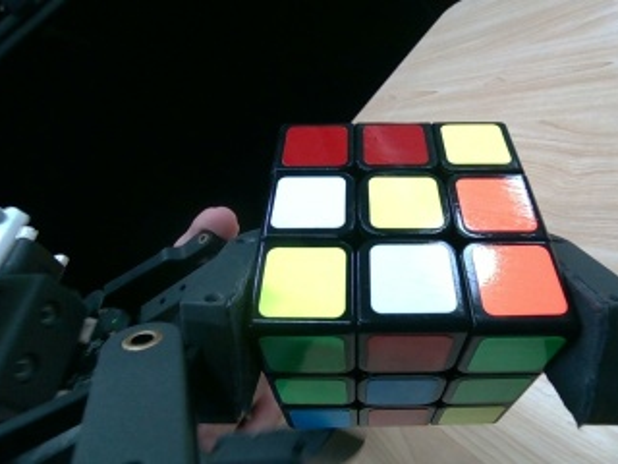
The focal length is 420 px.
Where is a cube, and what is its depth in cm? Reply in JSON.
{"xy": [406, 203], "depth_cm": 8.8}
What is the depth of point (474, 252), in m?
0.082
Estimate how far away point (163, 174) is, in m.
0.939
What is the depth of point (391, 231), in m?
0.084
